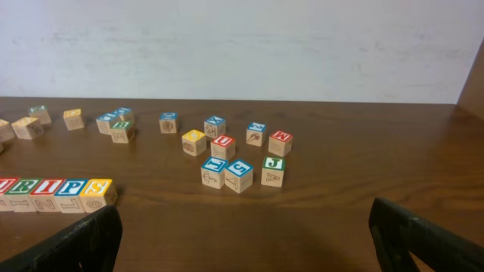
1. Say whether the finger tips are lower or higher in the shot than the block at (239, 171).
lower
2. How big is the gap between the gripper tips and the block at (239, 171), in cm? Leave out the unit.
24
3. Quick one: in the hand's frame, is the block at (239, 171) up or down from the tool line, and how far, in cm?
down: 11
